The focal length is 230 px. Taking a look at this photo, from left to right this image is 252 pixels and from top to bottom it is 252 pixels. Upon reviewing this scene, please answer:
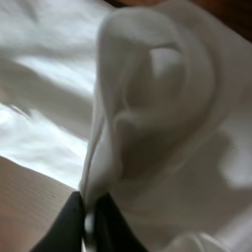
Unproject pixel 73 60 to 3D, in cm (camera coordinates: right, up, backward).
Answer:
(-4.5, 5.6, -19.0)

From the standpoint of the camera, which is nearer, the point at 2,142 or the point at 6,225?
the point at 2,142

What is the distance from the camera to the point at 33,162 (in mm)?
229

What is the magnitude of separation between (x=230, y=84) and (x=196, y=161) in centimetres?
6.9

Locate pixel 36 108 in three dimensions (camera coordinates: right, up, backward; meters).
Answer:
(-0.085, 0.017, -0.207)

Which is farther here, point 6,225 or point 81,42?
point 6,225

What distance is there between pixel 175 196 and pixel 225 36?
5.44 inches

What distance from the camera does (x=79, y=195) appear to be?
3.32 inches

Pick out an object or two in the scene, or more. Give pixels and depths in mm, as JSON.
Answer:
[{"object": "white cloth", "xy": [162, 120], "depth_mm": 193}]

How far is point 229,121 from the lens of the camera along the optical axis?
0.636ft

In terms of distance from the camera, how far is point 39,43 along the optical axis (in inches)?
7.37

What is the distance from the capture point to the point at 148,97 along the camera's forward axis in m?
0.185

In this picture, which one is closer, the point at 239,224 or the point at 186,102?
the point at 186,102

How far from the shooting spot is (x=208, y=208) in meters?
0.217

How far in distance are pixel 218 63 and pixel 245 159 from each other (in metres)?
0.081

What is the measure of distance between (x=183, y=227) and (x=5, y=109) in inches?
8.01

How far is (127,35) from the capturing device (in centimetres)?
17.3

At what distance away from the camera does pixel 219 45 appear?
0.172m
